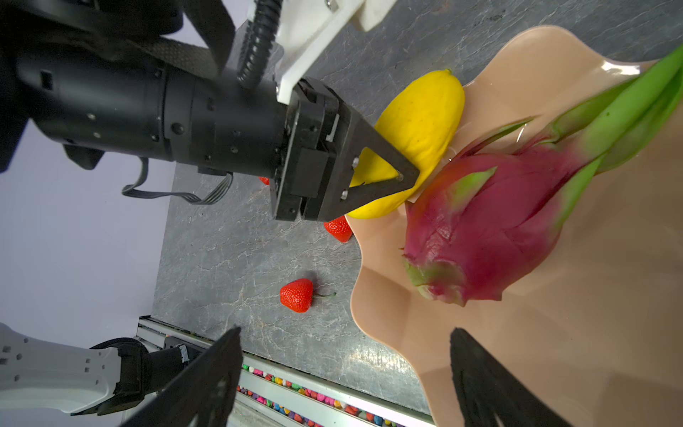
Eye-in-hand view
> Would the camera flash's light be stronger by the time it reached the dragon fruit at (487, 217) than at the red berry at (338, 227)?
yes
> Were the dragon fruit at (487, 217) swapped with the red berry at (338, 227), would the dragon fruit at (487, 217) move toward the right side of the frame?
no
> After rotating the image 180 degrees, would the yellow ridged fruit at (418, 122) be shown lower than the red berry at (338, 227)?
yes
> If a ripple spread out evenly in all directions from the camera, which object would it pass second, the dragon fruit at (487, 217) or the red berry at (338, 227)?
the red berry
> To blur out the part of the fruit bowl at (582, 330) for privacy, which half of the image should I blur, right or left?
right
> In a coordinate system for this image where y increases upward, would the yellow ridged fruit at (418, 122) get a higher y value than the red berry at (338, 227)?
yes
